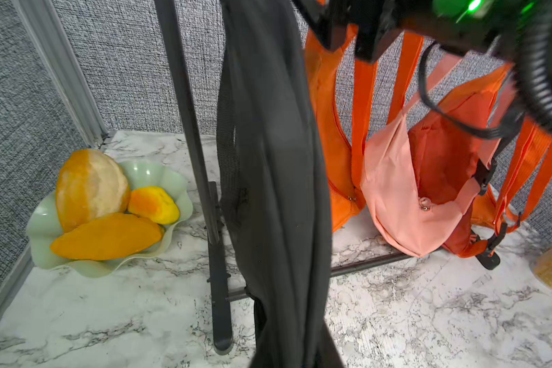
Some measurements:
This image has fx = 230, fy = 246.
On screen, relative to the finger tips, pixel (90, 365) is lower.
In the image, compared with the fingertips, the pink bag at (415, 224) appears higher.
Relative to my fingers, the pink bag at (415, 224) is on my right.
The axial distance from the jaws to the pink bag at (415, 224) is 0.29 m.
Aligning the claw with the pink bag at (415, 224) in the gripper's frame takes 0.23 m right and 0.16 m down.
